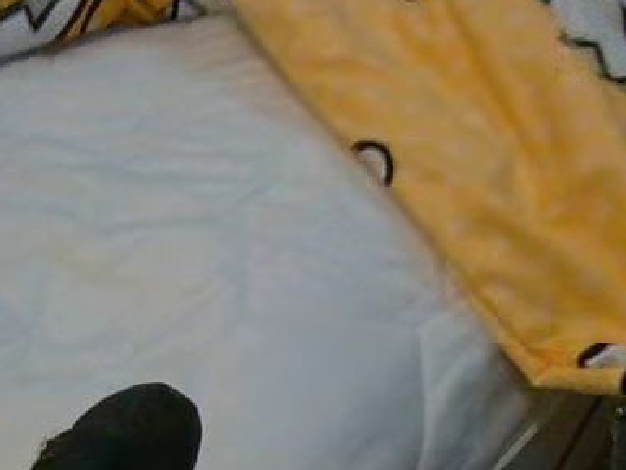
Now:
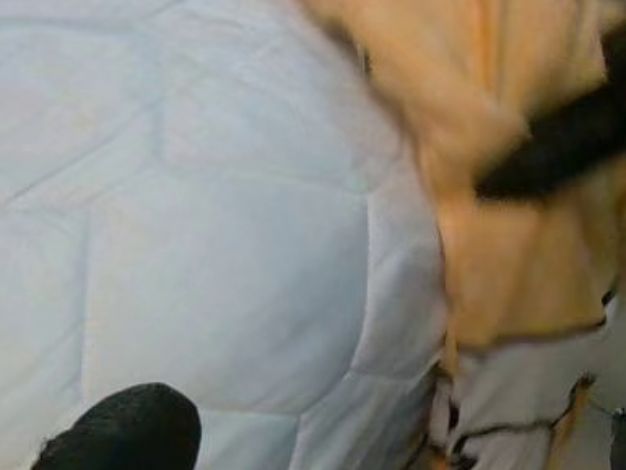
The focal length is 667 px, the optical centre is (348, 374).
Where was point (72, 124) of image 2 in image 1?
[177, 296]
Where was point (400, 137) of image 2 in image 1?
[443, 277]
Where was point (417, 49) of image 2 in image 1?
[447, 207]
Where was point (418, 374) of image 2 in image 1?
out of view
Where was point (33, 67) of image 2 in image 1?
[147, 257]
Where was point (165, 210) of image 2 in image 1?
[251, 355]
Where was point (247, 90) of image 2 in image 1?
[312, 255]
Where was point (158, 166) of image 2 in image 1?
[244, 322]
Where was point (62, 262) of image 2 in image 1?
hidden
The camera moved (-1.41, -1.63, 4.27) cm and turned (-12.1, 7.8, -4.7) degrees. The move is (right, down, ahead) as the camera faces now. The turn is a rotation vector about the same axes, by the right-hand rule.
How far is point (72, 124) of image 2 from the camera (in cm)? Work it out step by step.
In image 1: (177, 296)
Lens distortion: small
Corrected for the turn = (177, 296) rotated by (12.1, -7.8, 4.7) degrees = (78, 120)
Disparity in x = 78 - 72 = 6 px, too small to triangulate
Depth: about 27.7 cm
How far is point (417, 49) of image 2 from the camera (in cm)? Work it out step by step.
In image 1: (447, 207)
Lens distortion: small
Corrected for the turn = (447, 207) rotated by (12.1, -7.8, 4.7) degrees = (380, 56)
Disparity in x = 380 - 417 = -37 px
Pixels from centre = 380 - 348 = 32 px
Depth = (focal length * move right - pixels from centre * move ahead) / disparity = (667 * (-1.41) - 32 * 4.27) / (-37) = (-940.47 - 136.64) / (-37) = -1077.11 / (-37) = 29.1 cm
